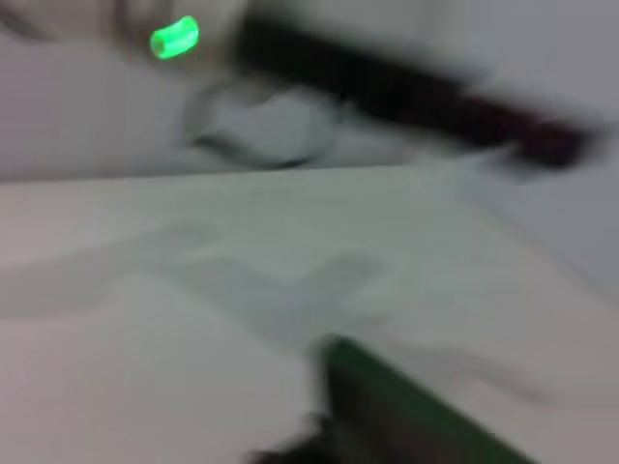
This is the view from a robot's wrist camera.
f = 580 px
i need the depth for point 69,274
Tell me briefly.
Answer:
The camera is 468 mm from point 69,274.
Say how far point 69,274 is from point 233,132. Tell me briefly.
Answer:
Somewhere around 270 mm.
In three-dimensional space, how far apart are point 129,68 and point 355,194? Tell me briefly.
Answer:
They're about 269 mm apart.
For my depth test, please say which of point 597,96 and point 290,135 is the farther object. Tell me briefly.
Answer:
That's point 290,135.
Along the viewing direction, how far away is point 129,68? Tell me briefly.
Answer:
That's 605 mm.
